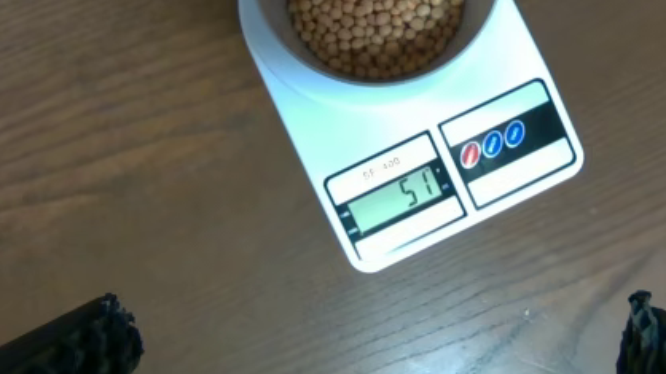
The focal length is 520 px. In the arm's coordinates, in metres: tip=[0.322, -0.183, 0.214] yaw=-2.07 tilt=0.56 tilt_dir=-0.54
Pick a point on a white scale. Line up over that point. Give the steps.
White scale: at (430, 150)
Going straight down, the gripper lands at: (371, 249)
Offset right in the image ≈ 0.033 m
Offset up in the image ≈ 0.057 m
Image right, in the arm's axes = (cos(yaw), sin(yaw)) = (cos(-2.07), sin(-2.07)) = (-0.479, -0.878)
Image up, in the arm's axes = (-sin(yaw), cos(yaw)) = (0.878, -0.479)
Move = offset right * image right + offset up * image up = 0.033 * (-0.479, -0.878) + 0.057 * (0.878, -0.479) = (0.034, -0.056) m
Target = tip + move = (0.322, -0.183) + (0.034, -0.056) = (0.356, -0.239) m
Distance to move = sqrt(0.034^2 + (-0.056)^2) = 0.066 m
Lined up before moving (within 0.02 m)? 0.066 >= 0.02, so no
